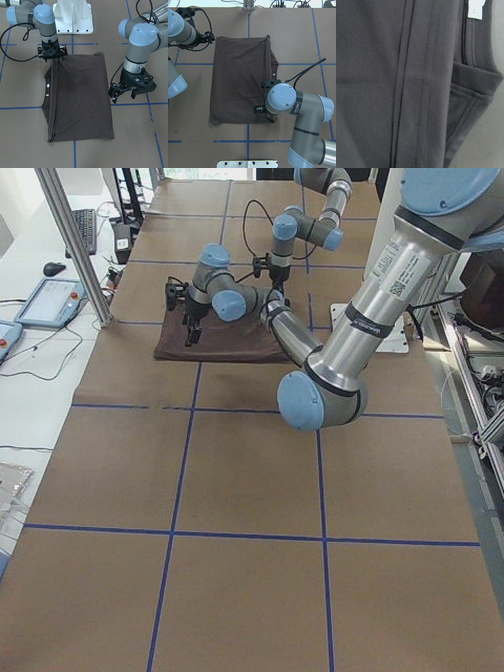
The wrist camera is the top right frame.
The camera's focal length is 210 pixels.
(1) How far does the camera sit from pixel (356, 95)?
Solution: 6.6 in or so.
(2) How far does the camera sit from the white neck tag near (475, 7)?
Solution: 7.0 in or so.
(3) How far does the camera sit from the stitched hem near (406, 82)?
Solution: 6.6 in or so.
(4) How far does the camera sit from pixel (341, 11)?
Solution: 6.6 in or so.
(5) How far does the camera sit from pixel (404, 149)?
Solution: 6.5 in or so.
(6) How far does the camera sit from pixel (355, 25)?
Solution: 6.6 in or so.
